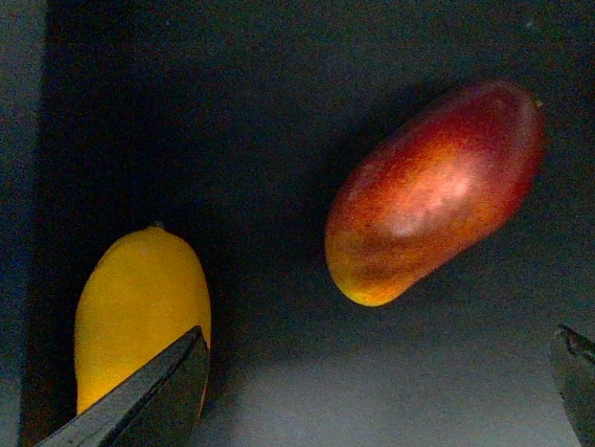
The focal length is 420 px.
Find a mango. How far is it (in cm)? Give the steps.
Location: (434, 192)
Edge pixels: (326, 261), (542, 113)
Apparent size = √((542 - 326)² + (261 - 113)²) = 262 px
Physical size ≈ 10.9 cm
Depth = focal length × physical size / apparent size = 420 × 10.9 / 262 = 17.5 cm
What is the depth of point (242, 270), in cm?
22.8
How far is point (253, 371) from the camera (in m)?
0.218
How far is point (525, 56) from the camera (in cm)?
22.3
